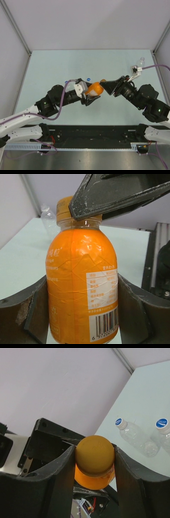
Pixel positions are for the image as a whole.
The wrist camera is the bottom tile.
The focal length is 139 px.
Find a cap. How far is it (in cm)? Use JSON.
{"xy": [95, 456], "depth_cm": 12.9}
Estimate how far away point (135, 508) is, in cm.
7.1
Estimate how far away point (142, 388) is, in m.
0.760
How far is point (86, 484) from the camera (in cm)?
16.1
